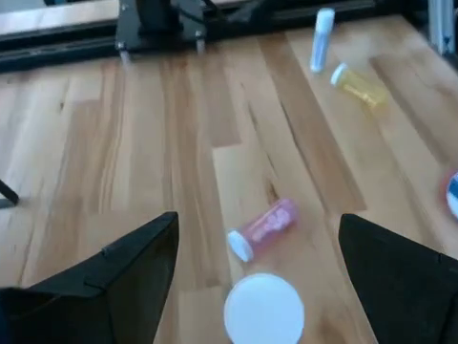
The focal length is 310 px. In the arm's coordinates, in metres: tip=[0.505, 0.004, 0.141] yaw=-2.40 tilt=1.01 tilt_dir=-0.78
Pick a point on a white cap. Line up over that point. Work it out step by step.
White cap: pixel (263, 308)
Spot straight below the gripper: (268, 300)
Gap right in the picture ≈ -0.003 m
Gap up in the picture ≈ -0.003 m
Picture right, in the arm's axes = (cos(yaw), sin(yaw)) = (cos(-2.40), sin(-2.40)) = (-0.737, -0.675)
Picture up, in the arm's axes = (-sin(yaw), cos(yaw)) = (0.675, -0.737)
Move = gap right * picture right + gap up * picture up = -0.003 * (-0.737, -0.675) + (-0.003) * (0.675, -0.737) = (0.000, 0.004) m
New position = tip + move = (0.505, 0.004) + (0.000, 0.004) = (0.505, 0.008) m
Distance to move = sqrt(0.000^2 + 0.004^2) = 0.004 m
Lined up before moving (within 0.02 m)? 0.004 < 0.02, so yes
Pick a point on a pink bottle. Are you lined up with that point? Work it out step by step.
Pink bottle: pixel (262, 229)
Spot straight below the gripper: (268, 300)
Gap right in the picture ≈ 0.000 m
Gap up in the picture ≈ 0.072 m
Picture right, in the arm's axes = (cos(yaw), sin(yaw)) = (cos(-2.40), sin(-2.40)) = (-0.737, -0.675)
Picture up, in the arm's axes = (-sin(yaw), cos(yaw)) = (0.675, -0.737)
Move = gap right * picture right + gap up * picture up = 0.000 * (-0.737, -0.675) + 0.072 * (0.675, -0.737) = (0.049, -0.053) m
New position = tip + move = (0.505, 0.004) + (0.049, -0.053) = (0.554, -0.049) m
Distance to move = sqrt(0.049^2 + (-0.053)^2) = 0.072 m
Lined up (within 0.02 m)? 0.072 >= 0.02, so no
